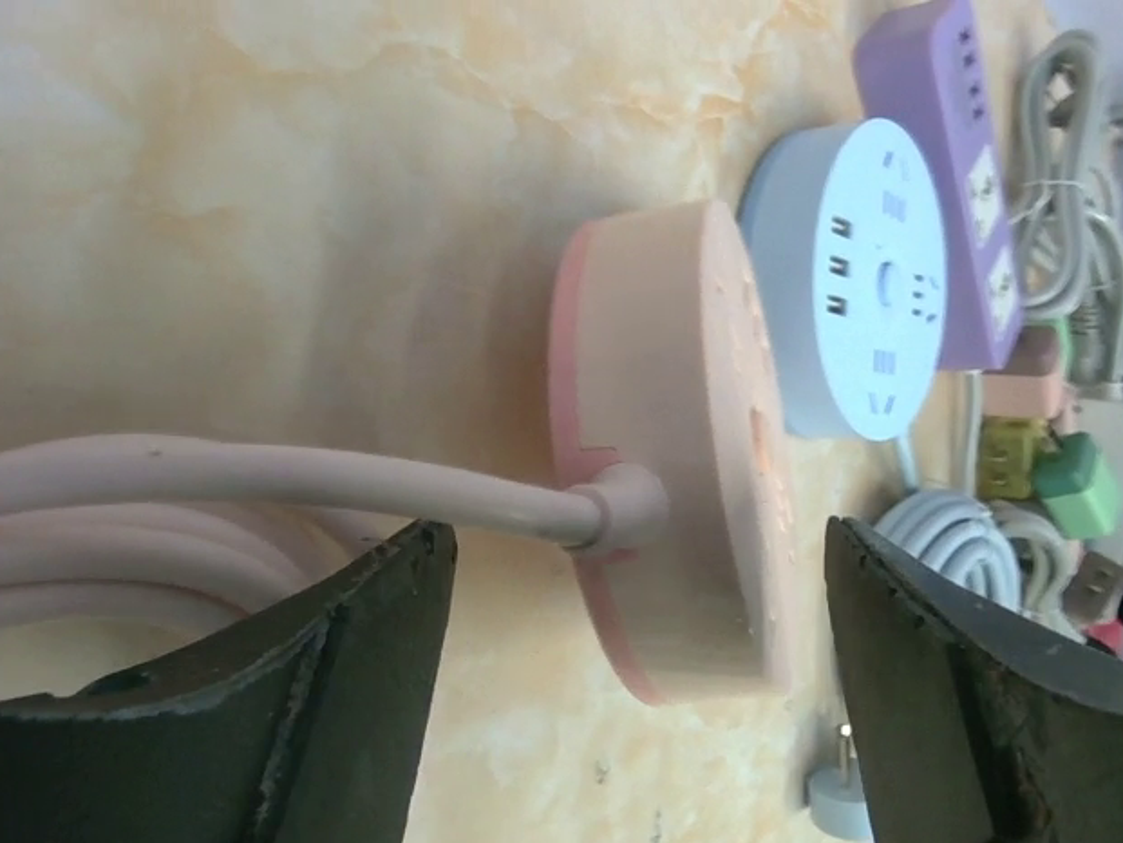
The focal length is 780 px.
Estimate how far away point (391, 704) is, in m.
0.111
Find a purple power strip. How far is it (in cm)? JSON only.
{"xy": [915, 53], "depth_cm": 28.3}
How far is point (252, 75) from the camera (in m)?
0.133
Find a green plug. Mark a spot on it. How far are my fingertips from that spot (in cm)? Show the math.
Where the fingertips would meet: pixel (638, 536), depth ≈ 14.9 cm
Green plug: pixel (1075, 483), depth ≈ 40.6 cm
Forward = object depth − fingertip depth = 40.6 − 14.9 = 25.7 cm
Right of the fingertips ≈ 22.8 cm
Down from the fingertips ≈ 0.7 cm
Total distance = √(forward² + right² + down²) = √(25.7² + 22.8² + 0.7²) = 34.4 cm
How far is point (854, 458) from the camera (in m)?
0.317
